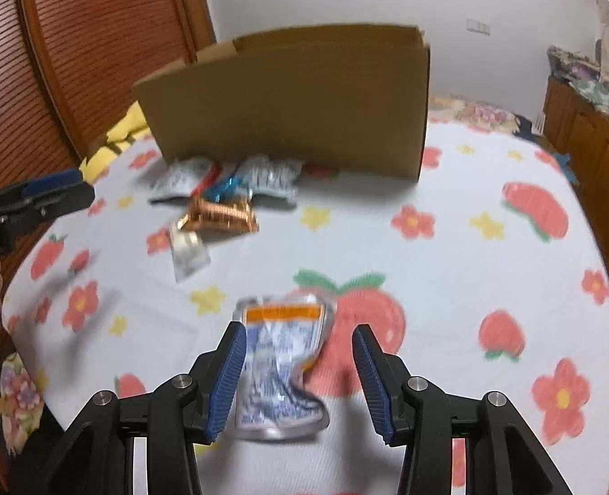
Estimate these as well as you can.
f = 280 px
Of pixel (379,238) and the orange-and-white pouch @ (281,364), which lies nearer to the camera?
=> The orange-and-white pouch @ (281,364)
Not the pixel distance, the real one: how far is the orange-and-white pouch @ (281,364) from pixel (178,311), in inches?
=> Around 3.7 inches
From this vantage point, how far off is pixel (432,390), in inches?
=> Around 2.8 inches
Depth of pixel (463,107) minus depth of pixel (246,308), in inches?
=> Around 33.5 inches
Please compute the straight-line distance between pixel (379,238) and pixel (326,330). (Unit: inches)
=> Around 3.4 inches
